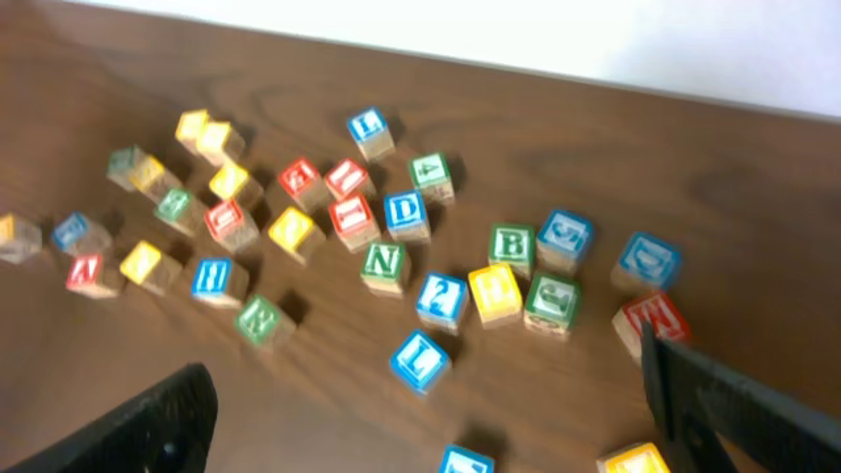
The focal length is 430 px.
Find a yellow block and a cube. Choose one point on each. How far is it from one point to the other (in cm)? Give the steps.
Yellow block: pixel (141, 260), depth ~ 36.8 cm
Cube: pixel (442, 301), depth ~ 30.0 cm
Offset in the image plane ~ 25.9 cm
Depth offset = 36.8 - 30.0 = 6.8 cm
Straight-line distance = sqrt(offset in the image plane**2 + depth offset**2) = sqrt(25.9**2 + 6.8**2) = 26.8 cm
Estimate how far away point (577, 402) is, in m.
0.283
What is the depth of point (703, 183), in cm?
33.4
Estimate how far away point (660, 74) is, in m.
0.370
